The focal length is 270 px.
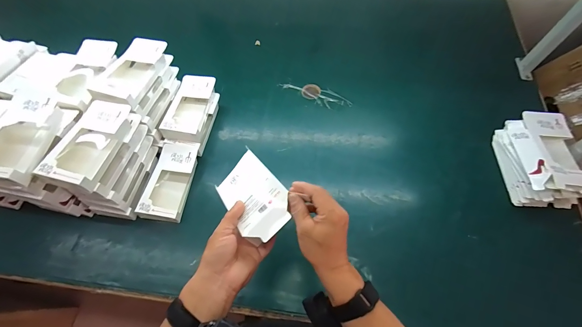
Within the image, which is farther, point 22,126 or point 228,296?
point 22,126

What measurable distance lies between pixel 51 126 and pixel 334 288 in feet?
2.001

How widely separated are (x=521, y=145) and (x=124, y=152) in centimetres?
90.6

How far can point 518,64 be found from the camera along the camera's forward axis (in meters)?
0.837

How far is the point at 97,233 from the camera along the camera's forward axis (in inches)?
25.55

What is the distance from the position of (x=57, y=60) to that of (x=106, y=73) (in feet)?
0.834

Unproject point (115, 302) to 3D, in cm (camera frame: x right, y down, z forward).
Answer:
(-86.3, 68.3, 134.3)

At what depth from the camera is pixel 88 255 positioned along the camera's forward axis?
2.074 ft

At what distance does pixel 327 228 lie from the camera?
0.364 meters

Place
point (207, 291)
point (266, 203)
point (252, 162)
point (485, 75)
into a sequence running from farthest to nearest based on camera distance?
1. point (485, 75)
2. point (252, 162)
3. point (266, 203)
4. point (207, 291)

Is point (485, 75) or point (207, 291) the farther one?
point (485, 75)

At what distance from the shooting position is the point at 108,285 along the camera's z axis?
61.2 cm

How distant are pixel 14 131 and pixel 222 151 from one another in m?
0.431

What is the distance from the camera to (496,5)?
0.923m

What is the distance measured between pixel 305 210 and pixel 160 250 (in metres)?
0.446

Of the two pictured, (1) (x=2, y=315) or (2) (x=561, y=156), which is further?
(1) (x=2, y=315)

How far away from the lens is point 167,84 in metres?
0.718

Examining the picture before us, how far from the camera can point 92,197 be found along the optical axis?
0.636 metres

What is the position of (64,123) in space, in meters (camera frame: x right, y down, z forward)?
(-0.469, -0.084, 0.567)

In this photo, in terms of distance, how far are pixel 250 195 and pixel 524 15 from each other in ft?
3.456

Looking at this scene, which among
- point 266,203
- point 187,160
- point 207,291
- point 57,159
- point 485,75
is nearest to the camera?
point 207,291

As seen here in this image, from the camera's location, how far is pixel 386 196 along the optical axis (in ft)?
2.239

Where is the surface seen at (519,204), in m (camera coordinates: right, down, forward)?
(0.536, 0.097, 0.641)
